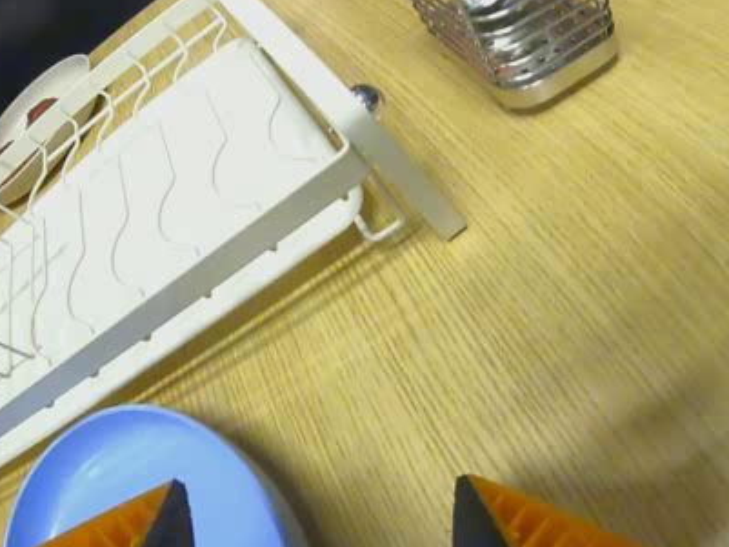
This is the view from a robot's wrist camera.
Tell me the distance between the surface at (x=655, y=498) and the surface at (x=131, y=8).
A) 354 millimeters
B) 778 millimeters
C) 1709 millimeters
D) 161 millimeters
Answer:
B
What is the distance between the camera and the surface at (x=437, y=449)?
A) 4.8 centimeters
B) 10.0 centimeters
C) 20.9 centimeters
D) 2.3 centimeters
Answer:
C
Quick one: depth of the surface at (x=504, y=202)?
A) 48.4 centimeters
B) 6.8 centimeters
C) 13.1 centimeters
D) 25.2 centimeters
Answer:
D
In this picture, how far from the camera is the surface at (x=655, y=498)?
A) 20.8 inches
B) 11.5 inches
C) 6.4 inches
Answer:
C
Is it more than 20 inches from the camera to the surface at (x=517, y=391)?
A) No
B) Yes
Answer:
A
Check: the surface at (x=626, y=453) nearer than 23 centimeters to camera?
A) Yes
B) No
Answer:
A
